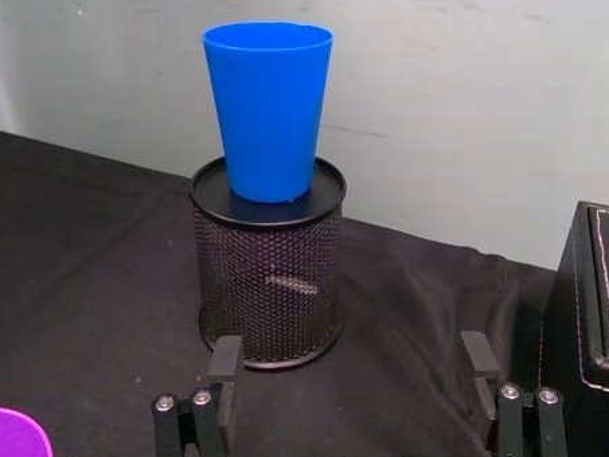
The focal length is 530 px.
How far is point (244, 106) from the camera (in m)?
0.243
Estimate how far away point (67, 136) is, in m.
0.985
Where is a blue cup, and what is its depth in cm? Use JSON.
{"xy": [266, 65], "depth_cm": 22.9}
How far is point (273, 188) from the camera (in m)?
0.268
